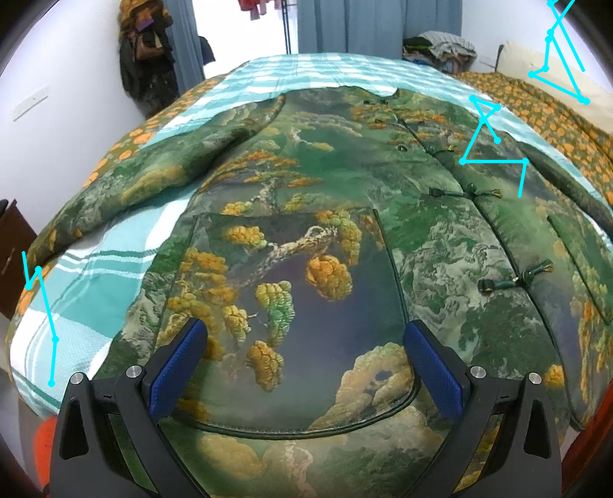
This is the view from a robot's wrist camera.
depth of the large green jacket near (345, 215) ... 0.169 metres
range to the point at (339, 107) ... 0.342 metres
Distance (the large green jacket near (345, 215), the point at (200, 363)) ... 0.135 metres
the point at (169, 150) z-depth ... 0.266 metres
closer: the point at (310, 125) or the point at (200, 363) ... the point at (200, 363)
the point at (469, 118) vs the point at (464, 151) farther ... the point at (469, 118)
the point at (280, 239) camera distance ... 0.157 metres
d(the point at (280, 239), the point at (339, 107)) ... 0.310 metres
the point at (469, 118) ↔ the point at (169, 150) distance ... 0.512 metres
